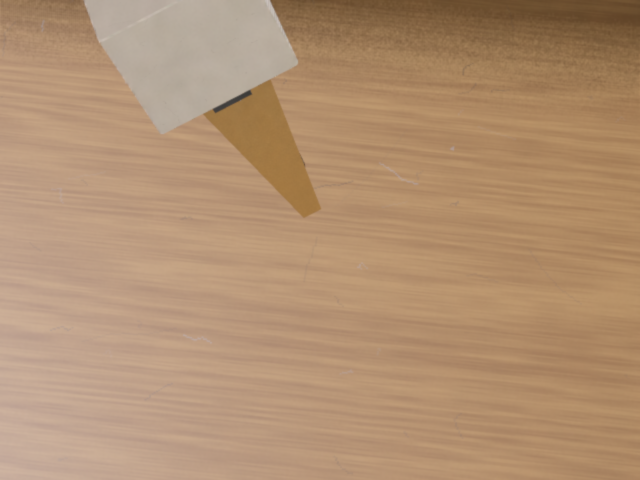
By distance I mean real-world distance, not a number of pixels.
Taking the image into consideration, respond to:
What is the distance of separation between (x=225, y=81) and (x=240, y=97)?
0.013 metres

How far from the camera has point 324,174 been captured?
887 mm

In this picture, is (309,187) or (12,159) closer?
(309,187)

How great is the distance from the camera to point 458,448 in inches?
31.36

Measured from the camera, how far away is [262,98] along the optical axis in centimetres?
61.5

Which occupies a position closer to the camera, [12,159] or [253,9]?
[253,9]

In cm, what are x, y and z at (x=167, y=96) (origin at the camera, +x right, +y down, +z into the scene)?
(-4.3, -4.0, 57.0)

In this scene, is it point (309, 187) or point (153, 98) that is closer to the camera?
point (153, 98)

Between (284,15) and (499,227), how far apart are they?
159mm

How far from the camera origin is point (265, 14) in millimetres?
560

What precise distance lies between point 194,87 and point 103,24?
0.112 feet

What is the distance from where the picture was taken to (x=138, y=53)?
1.825 ft

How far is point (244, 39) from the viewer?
564 millimetres

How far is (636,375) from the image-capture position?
0.820m

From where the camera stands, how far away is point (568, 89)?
92.2 centimetres

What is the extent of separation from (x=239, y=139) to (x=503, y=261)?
0.254 metres

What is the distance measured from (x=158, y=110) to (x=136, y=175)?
1.030ft

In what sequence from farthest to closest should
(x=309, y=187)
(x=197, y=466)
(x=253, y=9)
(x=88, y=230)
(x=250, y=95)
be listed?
(x=88, y=230)
(x=197, y=466)
(x=309, y=187)
(x=250, y=95)
(x=253, y=9)

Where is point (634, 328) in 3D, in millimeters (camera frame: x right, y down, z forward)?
(130, 37, 836)

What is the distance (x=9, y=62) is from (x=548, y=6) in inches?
9.99

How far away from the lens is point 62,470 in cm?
78.7

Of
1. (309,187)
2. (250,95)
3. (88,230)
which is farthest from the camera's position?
(88,230)

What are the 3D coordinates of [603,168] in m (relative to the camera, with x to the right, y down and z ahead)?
(0.125, -0.032, 0.892)
